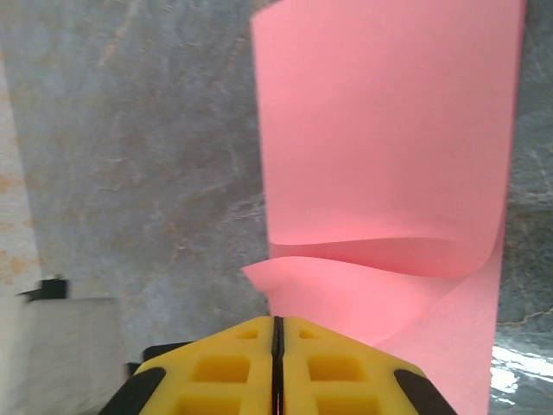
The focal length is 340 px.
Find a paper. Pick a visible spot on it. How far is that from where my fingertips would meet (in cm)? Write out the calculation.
Where the fingertips would meet: at (281, 331), depth ~ 9.3 cm
Paper: at (386, 95), depth ~ 11.7 cm
Forward = object depth - fingertip depth = 11.7 - 9.3 = 2.4 cm
Right of the fingertips ~ 3.7 cm
Down from the fingertips ~ -7.3 cm
Total distance = sqrt(forward**2 + right**2 + down**2) = sqrt(2.4**2 + 3.7**2 + (-7.3)**2) = 8.5 cm
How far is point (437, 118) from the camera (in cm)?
10.7
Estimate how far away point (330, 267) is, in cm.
14.2
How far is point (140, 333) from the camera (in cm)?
29.9
